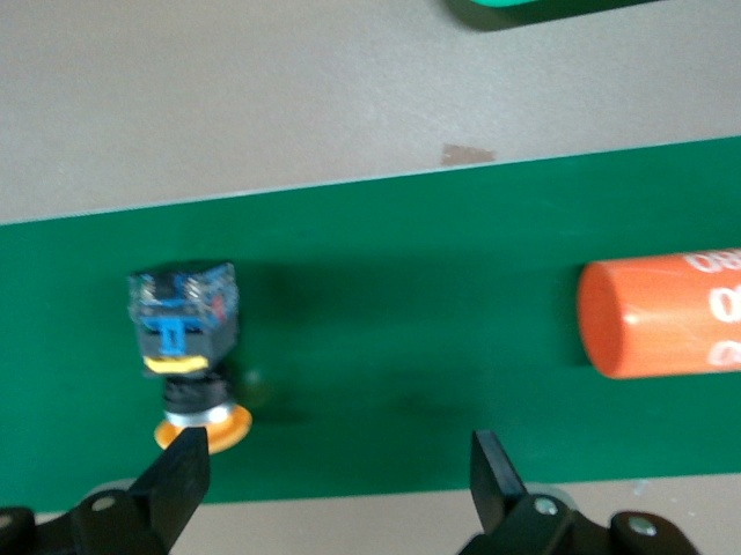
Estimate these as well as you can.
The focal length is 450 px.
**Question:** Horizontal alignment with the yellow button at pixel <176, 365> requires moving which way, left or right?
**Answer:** Left

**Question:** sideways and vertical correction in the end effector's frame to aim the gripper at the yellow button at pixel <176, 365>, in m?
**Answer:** 0.064 m left, 0.026 m up

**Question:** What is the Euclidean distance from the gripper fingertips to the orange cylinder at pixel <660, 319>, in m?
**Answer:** About 0.123 m

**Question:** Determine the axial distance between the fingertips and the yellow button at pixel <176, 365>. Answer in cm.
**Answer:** About 1.0 cm

